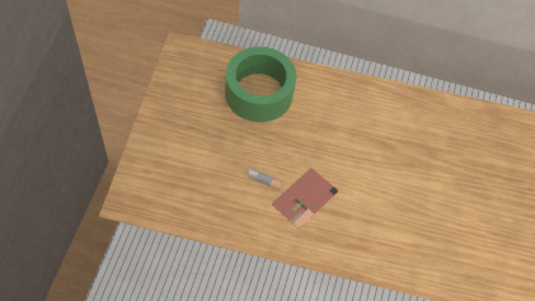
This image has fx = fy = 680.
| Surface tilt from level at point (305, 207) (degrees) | 0 |
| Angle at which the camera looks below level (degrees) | 59 |
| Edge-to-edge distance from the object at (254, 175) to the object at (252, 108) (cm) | 8.6 |
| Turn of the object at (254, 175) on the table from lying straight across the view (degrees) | 24 |
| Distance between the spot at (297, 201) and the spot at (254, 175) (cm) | 7.2 |
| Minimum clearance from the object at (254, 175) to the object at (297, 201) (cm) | 0.7 |
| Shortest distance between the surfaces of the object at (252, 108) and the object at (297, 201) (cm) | 9.8 |
